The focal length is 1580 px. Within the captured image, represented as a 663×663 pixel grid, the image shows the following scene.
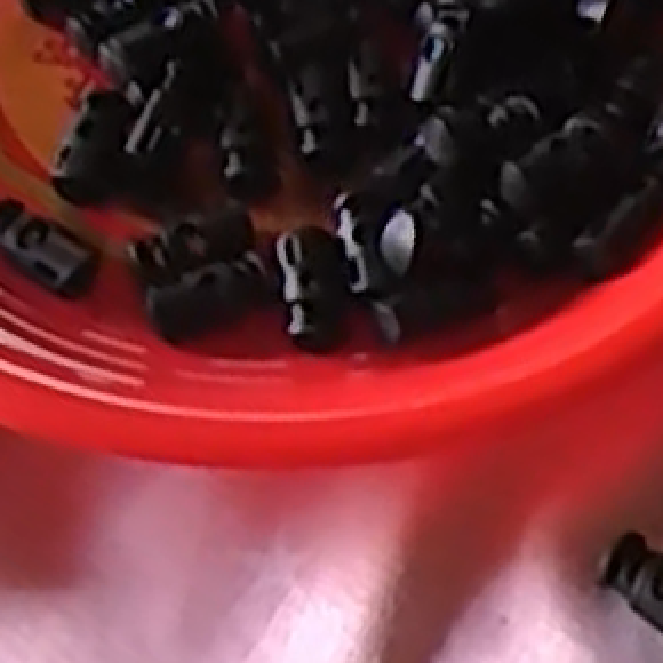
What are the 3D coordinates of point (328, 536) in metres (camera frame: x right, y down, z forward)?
(-0.001, 0.041, 0.321)

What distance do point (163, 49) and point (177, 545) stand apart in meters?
0.12

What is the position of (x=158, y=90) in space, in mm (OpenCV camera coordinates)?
(-40, -55, 359)

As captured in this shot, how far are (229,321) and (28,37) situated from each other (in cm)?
10.0

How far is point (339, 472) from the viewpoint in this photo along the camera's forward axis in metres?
0.33

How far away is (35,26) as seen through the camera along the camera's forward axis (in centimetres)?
38.7

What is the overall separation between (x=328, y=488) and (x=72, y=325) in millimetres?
66

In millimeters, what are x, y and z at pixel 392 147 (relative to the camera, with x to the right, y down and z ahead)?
(14, -42, 360)

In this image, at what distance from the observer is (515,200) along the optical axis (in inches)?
13.62

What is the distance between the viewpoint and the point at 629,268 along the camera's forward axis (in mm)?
342

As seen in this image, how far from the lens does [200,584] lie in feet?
1.05

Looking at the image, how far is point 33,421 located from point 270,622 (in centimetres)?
6.6

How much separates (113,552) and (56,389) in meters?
0.04

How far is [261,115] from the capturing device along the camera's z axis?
1.185 feet

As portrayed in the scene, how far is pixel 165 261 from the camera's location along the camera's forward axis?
34.3 cm

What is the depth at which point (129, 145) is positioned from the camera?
1.163ft

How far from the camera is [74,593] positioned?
12.59 inches

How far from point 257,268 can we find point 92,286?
0.119 feet
